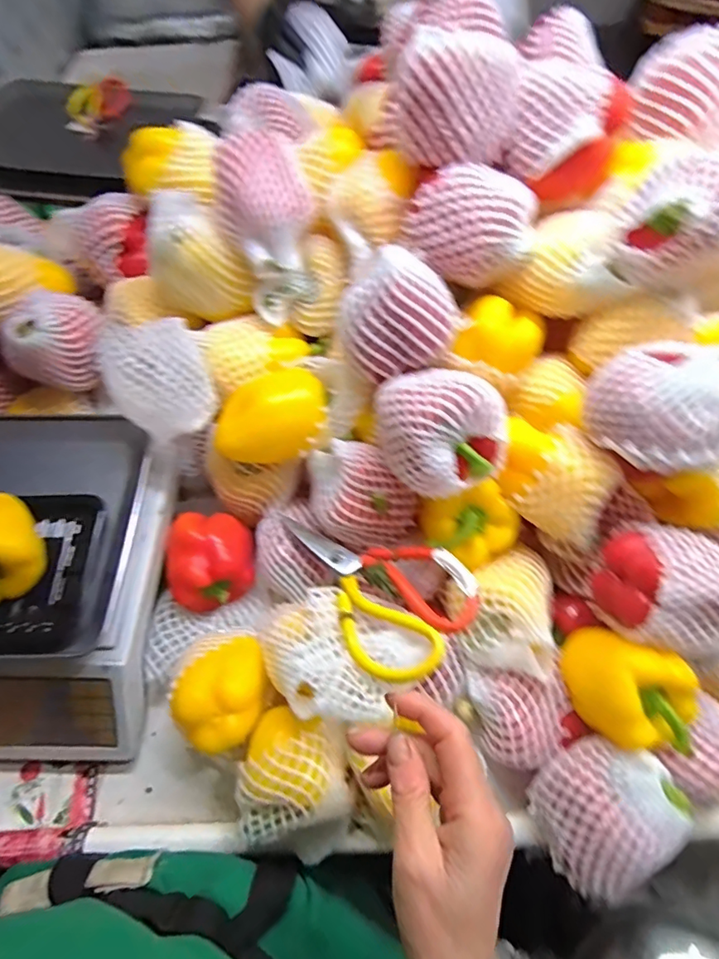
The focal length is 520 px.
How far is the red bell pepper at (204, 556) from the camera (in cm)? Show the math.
Edge pixels: (198, 512), (198, 614)
True size ~ 10.3 cm
Size in pixels = 614 - 512 = 102 px
Distance = focal length * true size / size in pixels = 520 * 10.3 / 102 = 52.5 cm
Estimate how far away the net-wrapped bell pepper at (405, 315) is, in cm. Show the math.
Edge pixels: (435, 273), (353, 367)
True size ~ 10.6 cm
Size in pixels = sqrt((435 - 353)**2 + (367 - 273)**2) = 125 px
Distance = focal length * true size / size in pixels = 520 * 10.6 / 125 = 44.1 cm
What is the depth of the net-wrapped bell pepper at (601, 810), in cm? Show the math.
Edge pixels: (557, 755), (656, 874)
True size ~ 11.7 cm
Size in pixels = sqrt((656 - 557)**2 + (874 - 755)**2) = 155 px
Distance = focal length * true size / size in pixels = 520 * 11.7 / 155 = 39.3 cm
